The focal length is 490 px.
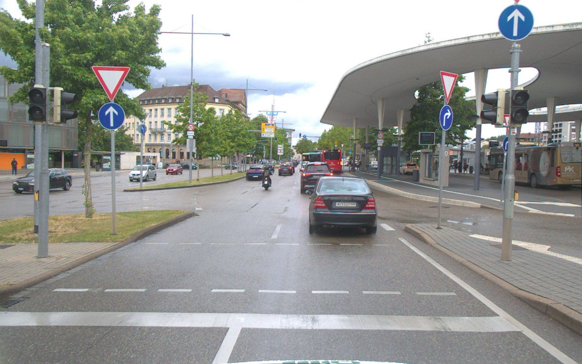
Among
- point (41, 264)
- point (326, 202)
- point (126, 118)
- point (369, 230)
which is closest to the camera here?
point (41, 264)

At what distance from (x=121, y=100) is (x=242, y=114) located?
180 feet

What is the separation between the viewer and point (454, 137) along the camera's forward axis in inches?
1624

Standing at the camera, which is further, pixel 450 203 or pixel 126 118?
pixel 450 203

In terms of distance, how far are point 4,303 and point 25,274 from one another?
3.98 feet

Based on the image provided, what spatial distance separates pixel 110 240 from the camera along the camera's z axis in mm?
10728

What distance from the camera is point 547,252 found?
8701mm

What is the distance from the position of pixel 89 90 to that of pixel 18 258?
5.61 metres

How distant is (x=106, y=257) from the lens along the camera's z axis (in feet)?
28.4

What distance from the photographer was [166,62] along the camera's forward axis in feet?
48.1

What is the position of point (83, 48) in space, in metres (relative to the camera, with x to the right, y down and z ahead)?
(-5.56, -3.27, 12.82)

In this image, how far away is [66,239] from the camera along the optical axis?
10673mm

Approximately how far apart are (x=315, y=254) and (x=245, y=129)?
60012 millimetres

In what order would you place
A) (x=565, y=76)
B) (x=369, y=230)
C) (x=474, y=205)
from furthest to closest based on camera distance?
(x=565, y=76)
(x=474, y=205)
(x=369, y=230)

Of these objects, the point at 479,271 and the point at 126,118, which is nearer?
the point at 479,271

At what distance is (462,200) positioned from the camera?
20.7 m

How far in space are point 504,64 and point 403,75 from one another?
7.02 meters

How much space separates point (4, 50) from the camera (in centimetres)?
1249

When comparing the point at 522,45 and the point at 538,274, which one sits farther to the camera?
the point at 522,45

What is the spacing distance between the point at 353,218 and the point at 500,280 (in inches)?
176

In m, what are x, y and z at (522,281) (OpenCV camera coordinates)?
(3.11, 1.34, 6.72)

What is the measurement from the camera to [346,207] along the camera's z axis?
11.1m

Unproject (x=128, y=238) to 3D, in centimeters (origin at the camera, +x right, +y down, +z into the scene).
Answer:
(-371, 126, 1090)
